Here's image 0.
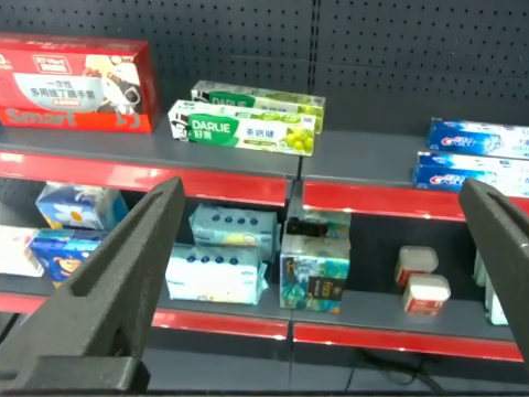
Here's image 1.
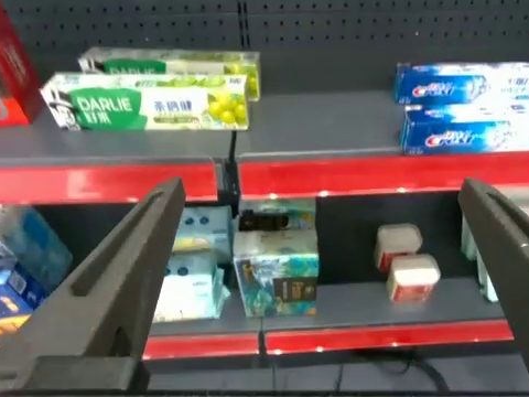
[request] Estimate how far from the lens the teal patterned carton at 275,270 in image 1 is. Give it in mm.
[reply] 570
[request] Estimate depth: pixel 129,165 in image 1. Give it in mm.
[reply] 385
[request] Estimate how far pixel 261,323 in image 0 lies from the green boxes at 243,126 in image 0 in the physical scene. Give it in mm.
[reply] 452
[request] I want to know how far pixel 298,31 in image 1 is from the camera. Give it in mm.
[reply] 565
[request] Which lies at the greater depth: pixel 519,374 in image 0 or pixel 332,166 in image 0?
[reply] pixel 519,374 in image 0
